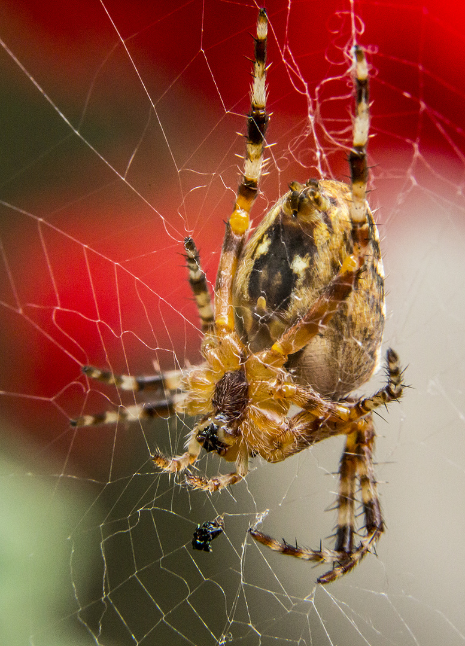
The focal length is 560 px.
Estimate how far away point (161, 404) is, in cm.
2.8
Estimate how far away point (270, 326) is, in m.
0.025
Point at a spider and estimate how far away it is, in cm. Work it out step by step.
Location: (285, 334)
Edge pixels: (266, 13), (270, 544)
Size in the image = √((270 − 266)² + (544 − 13)²) = 531 px
Real size ≈ 2.4 cm
Depth = focal length × real size / size in the image = 560 × 2.4 / 531 = 2.5 cm
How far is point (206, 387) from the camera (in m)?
0.027
